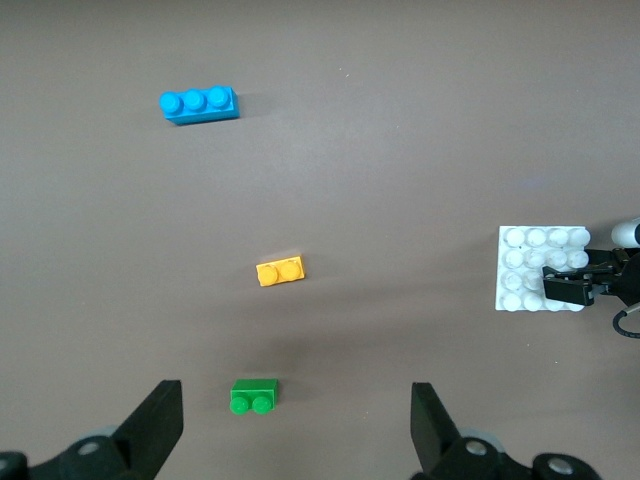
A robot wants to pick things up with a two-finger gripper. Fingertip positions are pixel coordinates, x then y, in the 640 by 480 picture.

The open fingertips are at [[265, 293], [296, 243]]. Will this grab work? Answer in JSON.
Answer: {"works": true}

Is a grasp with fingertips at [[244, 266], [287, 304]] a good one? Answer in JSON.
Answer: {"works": false, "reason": "slips"}

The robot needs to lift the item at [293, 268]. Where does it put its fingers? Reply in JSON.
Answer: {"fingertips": [[279, 252], [285, 285]]}

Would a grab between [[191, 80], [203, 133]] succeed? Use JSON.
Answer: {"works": true}

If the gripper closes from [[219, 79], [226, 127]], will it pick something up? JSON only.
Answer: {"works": true}

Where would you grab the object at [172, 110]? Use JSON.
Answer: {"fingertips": [[199, 86], [205, 125]]}

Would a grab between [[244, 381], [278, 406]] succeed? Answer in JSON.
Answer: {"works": false, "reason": "slips"}

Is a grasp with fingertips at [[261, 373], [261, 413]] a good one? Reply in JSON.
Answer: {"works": true}

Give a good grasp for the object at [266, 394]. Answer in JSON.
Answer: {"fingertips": [[226, 397], [285, 392]]}

